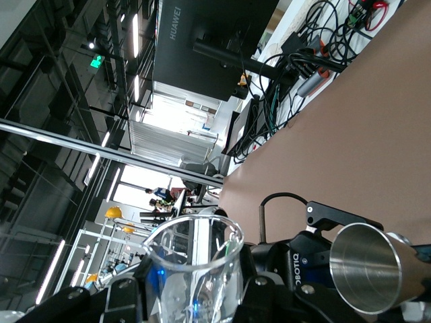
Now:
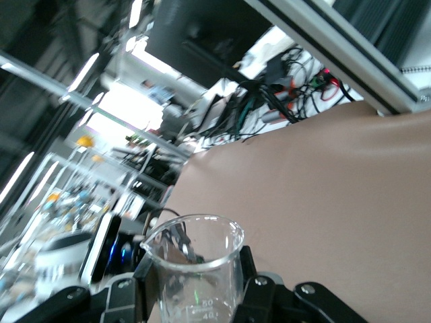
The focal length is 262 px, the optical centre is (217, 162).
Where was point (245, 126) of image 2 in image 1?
[279, 118]
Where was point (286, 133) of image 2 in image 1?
[338, 84]
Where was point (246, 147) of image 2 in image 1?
[289, 131]
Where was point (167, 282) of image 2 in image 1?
moved
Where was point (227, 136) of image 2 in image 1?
[261, 138]
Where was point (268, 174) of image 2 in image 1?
[335, 131]
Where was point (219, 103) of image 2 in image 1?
[239, 117]
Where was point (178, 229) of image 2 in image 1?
moved
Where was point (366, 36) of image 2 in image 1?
out of view
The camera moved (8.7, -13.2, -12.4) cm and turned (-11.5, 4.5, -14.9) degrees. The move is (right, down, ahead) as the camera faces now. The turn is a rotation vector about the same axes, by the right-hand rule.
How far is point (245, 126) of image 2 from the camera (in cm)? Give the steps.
Same point in image 1: (279, 118)
Lens distortion: small
Without the rotation = (279, 118) rotated by (11.5, -4.5, 14.9) degrees = (277, 79)
Shift in y = 79 - 126 = -47 px
Pixels from centre = 79 - 162 = -83 px
Depth = (focal length * move down - pixels from centre * move ahead) / shift = (262 * (-13.2) - (-83) * (-12.4)) / (-47) = (-3458.4 - 1029.2) / (-47) = -4487.6 / (-47) = 95.5 cm
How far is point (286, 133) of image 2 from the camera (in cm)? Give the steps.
Same point in image 1: (338, 84)
Lens distortion: small
Without the rotation = (338, 84) rotated by (11.5, -4.5, 14.9) degrees = (345, 61)
Shift in y = 61 - 133 = -72 px
Pixels from centre = 61 - 162 = -101 px
Depth = (focal length * move down - pixels from centre * move ahead) / shift = (262 * (-13.2) - (-101) * (-12.4)) / (-72) = (-3458.4 - 1252.4) / (-72) = -4710.8 / (-72) = 65.4 cm
